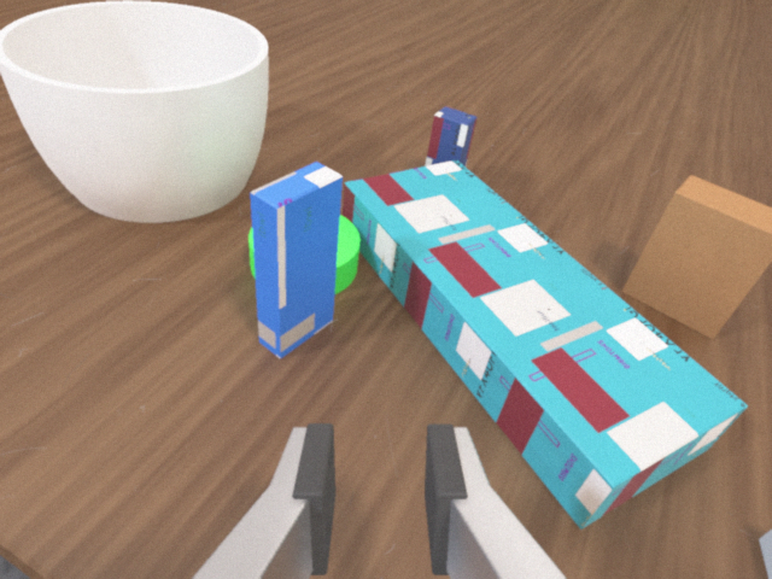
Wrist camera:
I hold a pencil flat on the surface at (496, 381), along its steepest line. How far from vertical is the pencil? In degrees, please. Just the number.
0
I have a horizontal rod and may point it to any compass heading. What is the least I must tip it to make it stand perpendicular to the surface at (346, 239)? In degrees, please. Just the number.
90
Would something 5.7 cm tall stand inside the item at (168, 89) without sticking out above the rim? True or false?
true
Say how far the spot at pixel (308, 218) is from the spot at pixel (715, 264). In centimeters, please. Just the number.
21.0
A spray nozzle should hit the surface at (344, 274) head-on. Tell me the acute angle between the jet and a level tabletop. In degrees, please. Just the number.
0
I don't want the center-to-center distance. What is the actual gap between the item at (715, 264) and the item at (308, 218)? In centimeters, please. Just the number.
17.2
